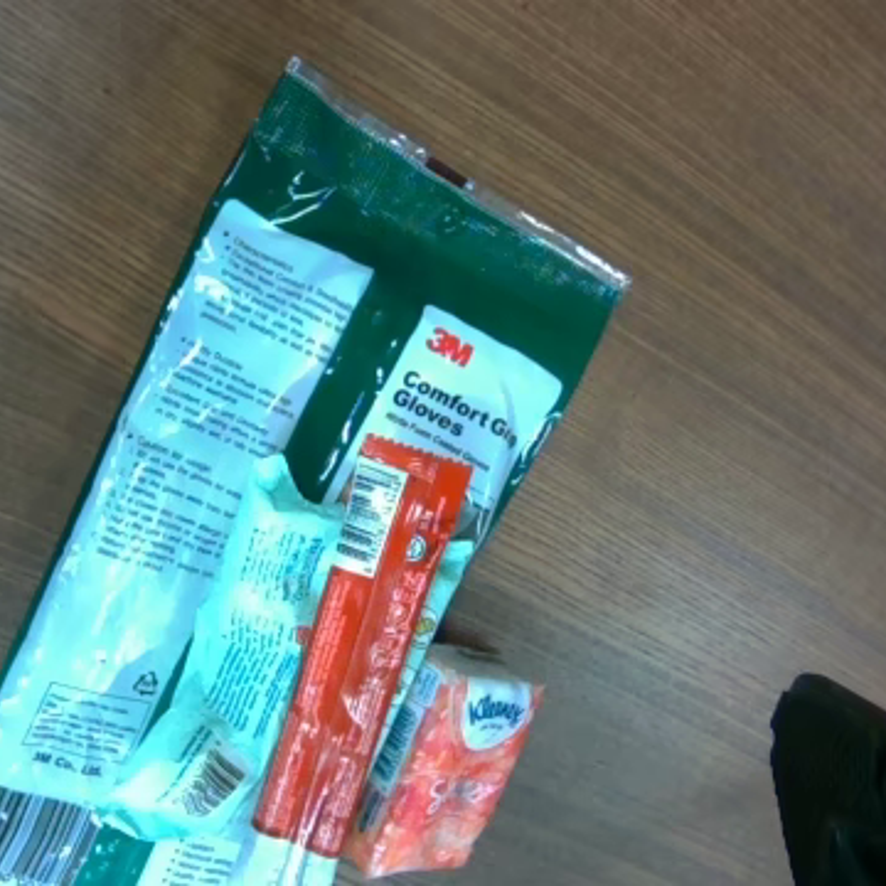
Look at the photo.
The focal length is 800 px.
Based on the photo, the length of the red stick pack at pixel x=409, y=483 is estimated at 119 mm.
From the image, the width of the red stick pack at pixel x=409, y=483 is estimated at 27 mm.
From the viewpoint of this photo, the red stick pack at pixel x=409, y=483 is 230 mm away.
